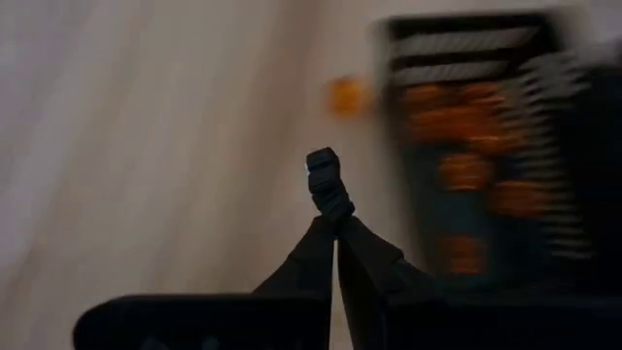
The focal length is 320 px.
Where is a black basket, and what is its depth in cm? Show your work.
Pixel: (450, 52)
Edge pixels: (404, 160), (562, 149)
Size in the image = √((562 - 404)² + (160 - 149)²) = 158 px
True size ≈ 9.3 cm
Depth = focal length × true size / size in the image = 320 × 9.3 / 158 = 18.8 cm
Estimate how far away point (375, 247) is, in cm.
8.0
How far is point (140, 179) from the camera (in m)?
0.170
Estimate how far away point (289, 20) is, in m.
0.208
